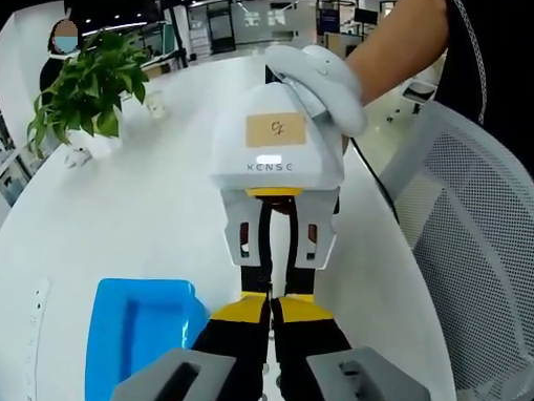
Input: Trimming one side off the image so that the blue container located at (143, 319) stays in, which side goes, the right or left?
A: left
B: right
Output: B
Input: In standard image coordinates, is the x value of the blue container located at (143, 319) greater than half the image width?
A: yes
B: no
Output: B
